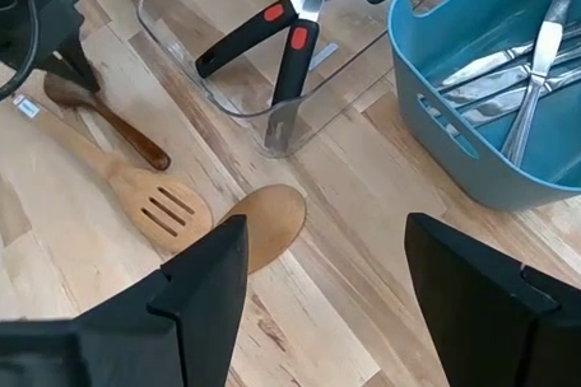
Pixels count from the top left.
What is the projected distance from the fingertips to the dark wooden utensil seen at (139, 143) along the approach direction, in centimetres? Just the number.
29.1

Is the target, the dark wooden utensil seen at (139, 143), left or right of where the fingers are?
left

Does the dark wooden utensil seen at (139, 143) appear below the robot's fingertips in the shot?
no

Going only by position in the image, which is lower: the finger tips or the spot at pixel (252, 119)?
the finger tips

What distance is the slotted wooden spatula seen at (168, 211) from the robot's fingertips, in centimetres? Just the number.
29.9

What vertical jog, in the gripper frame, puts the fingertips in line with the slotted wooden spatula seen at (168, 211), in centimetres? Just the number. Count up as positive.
-12.4

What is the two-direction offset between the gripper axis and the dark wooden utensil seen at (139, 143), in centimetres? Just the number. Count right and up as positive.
(-16.5, -7.4)

